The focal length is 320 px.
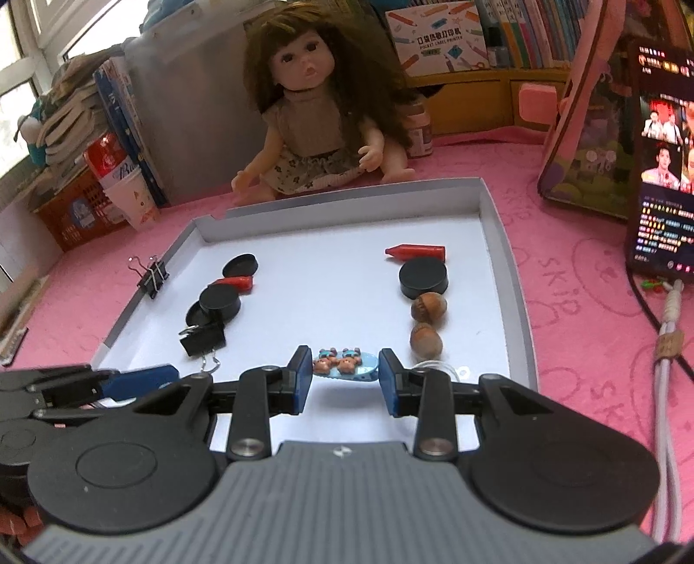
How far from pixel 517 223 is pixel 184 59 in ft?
1.61

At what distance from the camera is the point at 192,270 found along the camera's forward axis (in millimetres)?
312

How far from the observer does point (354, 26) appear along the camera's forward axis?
0.27 meters

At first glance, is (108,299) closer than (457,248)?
No

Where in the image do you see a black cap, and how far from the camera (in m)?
(423, 278), 0.210 m

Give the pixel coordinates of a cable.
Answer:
(663, 390)

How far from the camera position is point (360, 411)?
0.17m

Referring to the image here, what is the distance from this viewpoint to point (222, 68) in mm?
371

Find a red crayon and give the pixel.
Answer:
[417,252]

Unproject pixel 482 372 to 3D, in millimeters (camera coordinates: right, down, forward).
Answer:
(77, 53, 161)

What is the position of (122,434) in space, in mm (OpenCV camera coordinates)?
(-47, 34, 51)

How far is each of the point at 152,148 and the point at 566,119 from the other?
57.0cm

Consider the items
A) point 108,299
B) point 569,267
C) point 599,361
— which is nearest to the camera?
point 599,361

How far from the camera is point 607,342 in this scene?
144mm

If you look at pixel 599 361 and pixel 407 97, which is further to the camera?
pixel 407 97

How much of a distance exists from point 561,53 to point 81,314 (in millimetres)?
763

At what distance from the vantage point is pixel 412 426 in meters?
0.15

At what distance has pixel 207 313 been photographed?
237 mm

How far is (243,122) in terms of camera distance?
415mm

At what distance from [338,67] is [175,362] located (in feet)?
1.06
